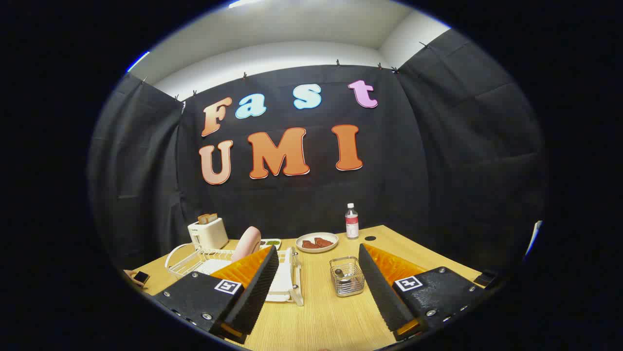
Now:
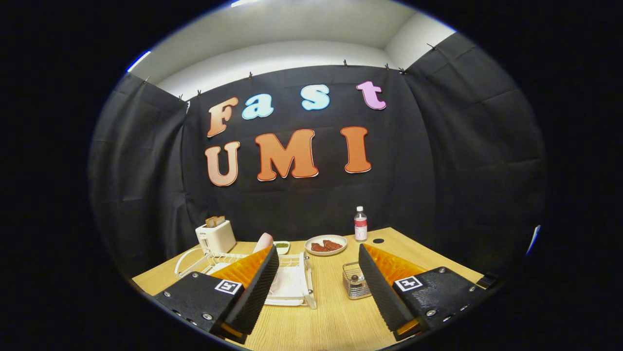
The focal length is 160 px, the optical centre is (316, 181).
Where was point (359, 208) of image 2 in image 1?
[350, 205]
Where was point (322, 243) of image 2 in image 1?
[313, 240]
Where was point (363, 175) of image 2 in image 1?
[355, 172]
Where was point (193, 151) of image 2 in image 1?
[187, 150]
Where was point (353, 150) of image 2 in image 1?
[344, 148]
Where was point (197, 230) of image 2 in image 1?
[189, 227]
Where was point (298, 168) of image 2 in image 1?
[289, 166]
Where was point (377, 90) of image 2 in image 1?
[369, 89]
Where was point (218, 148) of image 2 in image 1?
[212, 147]
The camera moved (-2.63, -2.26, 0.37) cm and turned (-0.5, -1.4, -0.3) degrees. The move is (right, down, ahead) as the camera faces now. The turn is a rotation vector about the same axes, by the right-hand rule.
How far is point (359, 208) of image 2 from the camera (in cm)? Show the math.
Match in image 1: (350, 205)
Lens distortion: small
Without the rotation = (350, 205) rotated by (0.5, 1.4, 0.3) degrees = (354, 204)
Shift in x = 354 - 359 = -5 px, too small to triangulate
Depth by eye ≈ 69.5 cm
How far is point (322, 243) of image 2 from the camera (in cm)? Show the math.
Match in image 1: (313, 240)
Lens distortion: too large to triangulate
Depth by eye ≈ 71.6 cm
